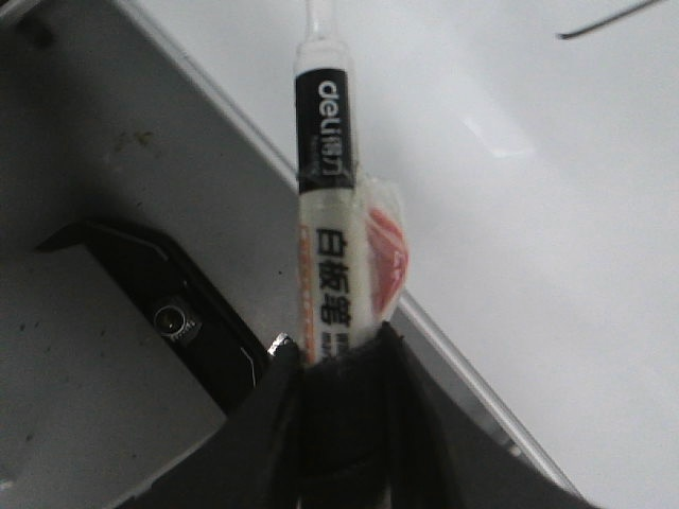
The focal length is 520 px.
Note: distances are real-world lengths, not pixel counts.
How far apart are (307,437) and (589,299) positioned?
24.8 centimetres

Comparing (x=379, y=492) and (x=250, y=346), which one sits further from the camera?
(x=250, y=346)

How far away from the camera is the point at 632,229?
9.76 inches

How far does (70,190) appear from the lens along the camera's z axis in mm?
1060

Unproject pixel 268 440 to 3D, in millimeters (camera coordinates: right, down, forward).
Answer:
(-10, 29, 76)

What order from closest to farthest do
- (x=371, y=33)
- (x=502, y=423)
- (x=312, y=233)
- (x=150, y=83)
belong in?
1. (x=312, y=233)
2. (x=371, y=33)
3. (x=502, y=423)
4. (x=150, y=83)

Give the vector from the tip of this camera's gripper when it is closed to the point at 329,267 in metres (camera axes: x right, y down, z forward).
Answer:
(-0.004, -0.026, -0.004)

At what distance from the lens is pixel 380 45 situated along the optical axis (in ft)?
0.93

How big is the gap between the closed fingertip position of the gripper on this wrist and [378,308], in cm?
1.8

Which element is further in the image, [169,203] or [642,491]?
[169,203]

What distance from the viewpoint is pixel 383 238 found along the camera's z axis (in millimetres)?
127

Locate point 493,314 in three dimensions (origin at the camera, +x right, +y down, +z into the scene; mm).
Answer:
(100, 46, 333)

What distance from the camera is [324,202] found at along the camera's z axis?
4.54 inches

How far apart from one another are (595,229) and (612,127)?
0.173ft

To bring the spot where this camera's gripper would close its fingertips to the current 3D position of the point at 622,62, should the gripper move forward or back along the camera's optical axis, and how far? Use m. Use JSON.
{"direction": "forward", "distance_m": 0.100}

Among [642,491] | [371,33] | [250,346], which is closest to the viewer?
[371,33]

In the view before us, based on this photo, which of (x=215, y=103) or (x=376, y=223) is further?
(x=215, y=103)

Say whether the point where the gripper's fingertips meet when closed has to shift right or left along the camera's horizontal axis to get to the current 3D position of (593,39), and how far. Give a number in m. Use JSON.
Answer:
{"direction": "right", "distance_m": 0.104}

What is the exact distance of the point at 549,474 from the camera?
0.37 m

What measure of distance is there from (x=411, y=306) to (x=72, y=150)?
93.7 cm

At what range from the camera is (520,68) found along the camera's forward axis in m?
0.24

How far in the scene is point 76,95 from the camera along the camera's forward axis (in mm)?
1078

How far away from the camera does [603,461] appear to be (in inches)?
13.13

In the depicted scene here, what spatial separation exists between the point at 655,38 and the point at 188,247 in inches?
37.79

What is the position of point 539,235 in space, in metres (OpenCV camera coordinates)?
(0.109, -0.003, 0.282)

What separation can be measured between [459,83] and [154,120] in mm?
940

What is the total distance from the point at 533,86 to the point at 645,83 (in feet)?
0.15
